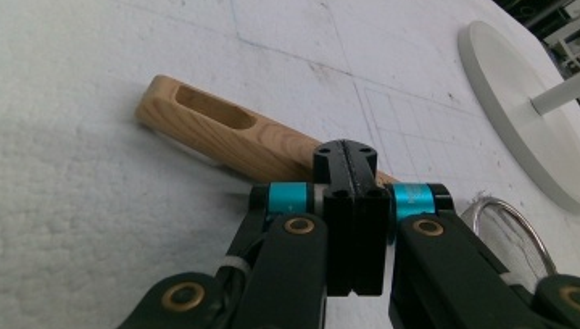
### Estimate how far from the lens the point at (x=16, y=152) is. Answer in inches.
3 inches.

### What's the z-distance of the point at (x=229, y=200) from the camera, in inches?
4 inches.

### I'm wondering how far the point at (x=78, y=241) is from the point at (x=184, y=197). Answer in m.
0.03 meters.

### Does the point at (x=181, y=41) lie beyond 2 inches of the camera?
Yep.

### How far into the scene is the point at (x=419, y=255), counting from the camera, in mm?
62 millimeters.

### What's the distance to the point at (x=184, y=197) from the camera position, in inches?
4 inches.

